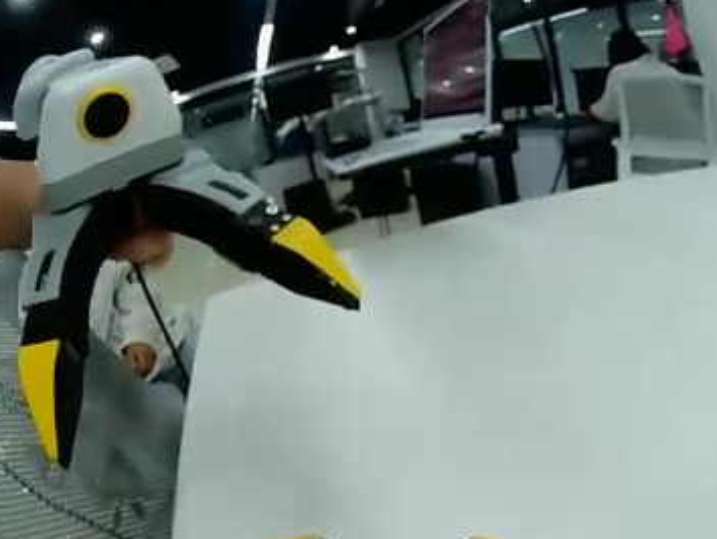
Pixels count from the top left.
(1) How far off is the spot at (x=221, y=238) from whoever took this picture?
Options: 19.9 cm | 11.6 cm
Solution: 19.9 cm
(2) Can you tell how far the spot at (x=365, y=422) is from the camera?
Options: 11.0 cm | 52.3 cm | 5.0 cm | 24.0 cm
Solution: 24.0 cm
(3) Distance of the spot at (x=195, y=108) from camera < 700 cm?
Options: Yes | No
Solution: Yes
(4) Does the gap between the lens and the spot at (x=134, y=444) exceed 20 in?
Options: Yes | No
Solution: No
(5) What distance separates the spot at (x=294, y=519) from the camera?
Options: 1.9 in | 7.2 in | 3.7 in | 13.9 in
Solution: 7.2 in
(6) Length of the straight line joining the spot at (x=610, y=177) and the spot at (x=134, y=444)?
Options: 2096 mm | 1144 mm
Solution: 2096 mm
